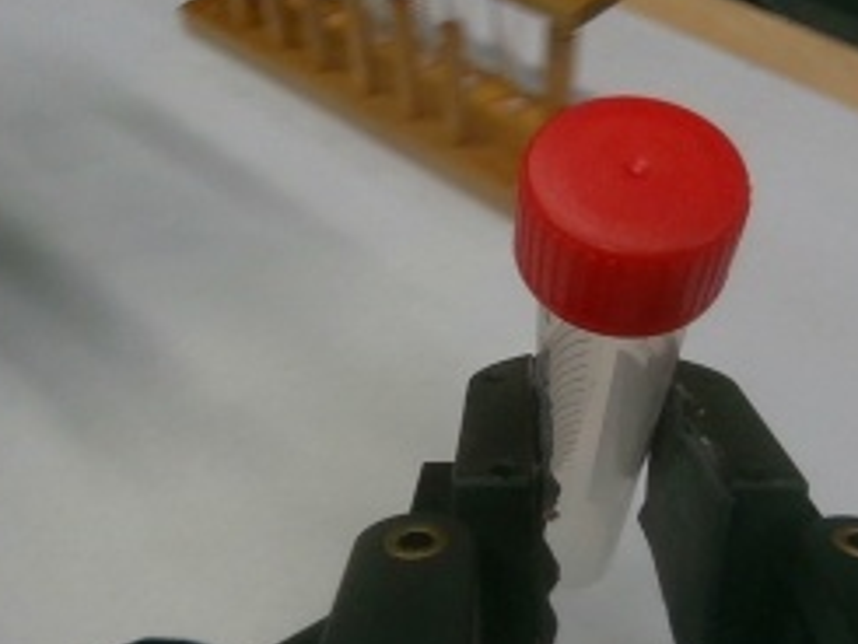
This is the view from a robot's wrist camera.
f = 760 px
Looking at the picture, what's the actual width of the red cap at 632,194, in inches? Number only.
0.7
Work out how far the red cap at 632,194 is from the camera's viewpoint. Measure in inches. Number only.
2.3
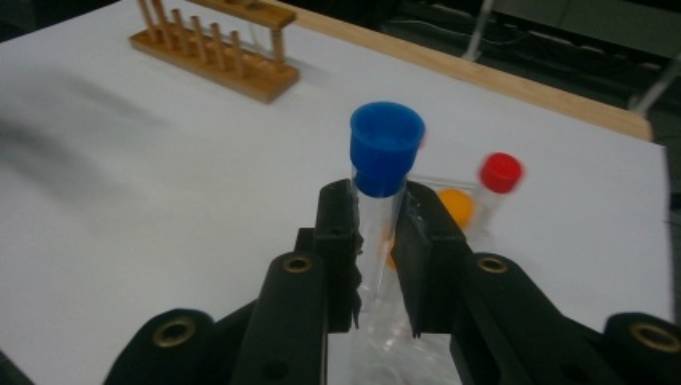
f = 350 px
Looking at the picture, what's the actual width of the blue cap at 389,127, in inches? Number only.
0.5
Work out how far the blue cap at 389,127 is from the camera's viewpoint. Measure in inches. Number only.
2.5
